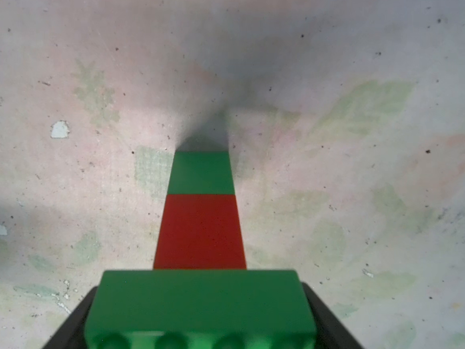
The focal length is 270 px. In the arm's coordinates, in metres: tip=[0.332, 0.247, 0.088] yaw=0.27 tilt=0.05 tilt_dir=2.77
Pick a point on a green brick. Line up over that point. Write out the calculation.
Green brick: pixel (201, 171)
Going straight down, the gripper lands at: (200, 171)
Gap right in the picture ≈ 0.001 m
Gap up in the picture ≈ 0.012 m
Picture right, in the arm's axes = (cos(yaw), sin(yaw)) = (cos(0.27), sin(0.27)) = (0.964, 0.267)
Picture up, in the arm's axes = (-sin(yaw), cos(yaw)) = (-0.267, 0.964)
Move = gap right · picture right + gap up · picture up = 0.001 · (0.964, 0.267) + 0.012 · (-0.267, 0.964) = (-0.002, 0.012) m
Goal = tip + move = (0.332, 0.247) + (-0.002, 0.012) = (0.330, 0.259) m
Distance to move = √((-0.002)² + 0.012²) = 0.012 m
Lined up before the move (within 0.02 m)? 0.012 < 0.02, so yes
